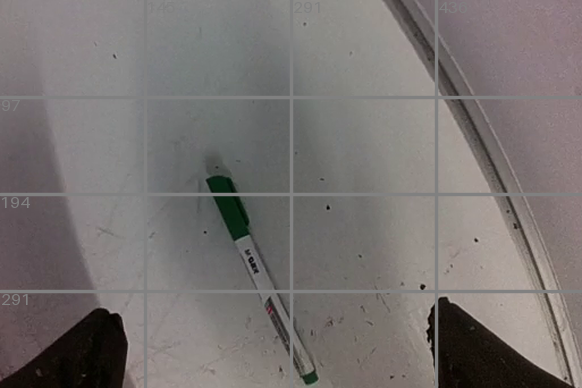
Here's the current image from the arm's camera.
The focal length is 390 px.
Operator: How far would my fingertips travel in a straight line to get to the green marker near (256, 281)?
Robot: 143 mm
